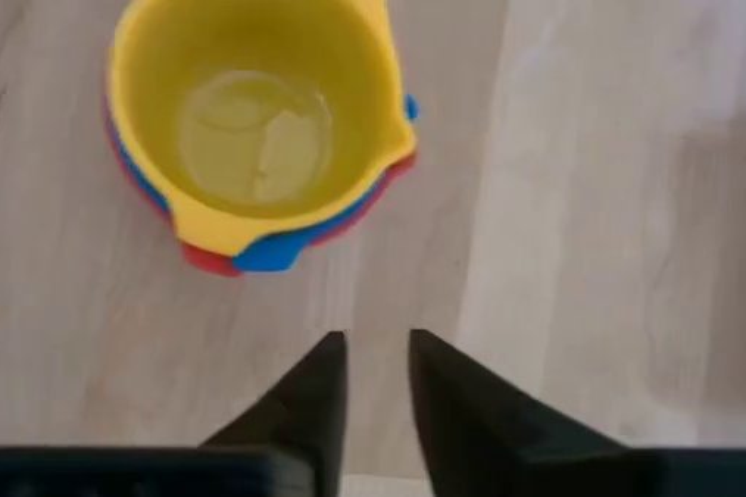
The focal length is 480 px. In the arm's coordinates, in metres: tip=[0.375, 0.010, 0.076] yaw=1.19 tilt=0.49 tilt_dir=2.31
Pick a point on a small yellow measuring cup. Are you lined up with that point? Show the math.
Small yellow measuring cup: at (262, 125)
Where the gripper would land: (308, 330)
Gap right in the picture ≈ -0.020 m
Gap up in the picture ≈ 0.075 m
Picture right, in the arm's axes = (cos(yaw), sin(yaw)) = (cos(1.19), sin(1.19)) = (0.372, 0.928)
Picture up, in the arm's axes = (-sin(yaw), cos(yaw)) = (-0.928, 0.372)
Move = gap right × picture right + gap up × picture up = -0.020 × (0.372, 0.928) + 0.075 × (-0.928, 0.372) = (-0.077, 0.009) m
Target = tip + move = (0.375, 0.010) + (-0.077, 0.009) = (0.298, 0.019) m
Length of the move = √((-0.077)² + 0.009²) = 0.078 m
Lined up (within 0.02 m)? 0.078 ≥ 0.02, so no
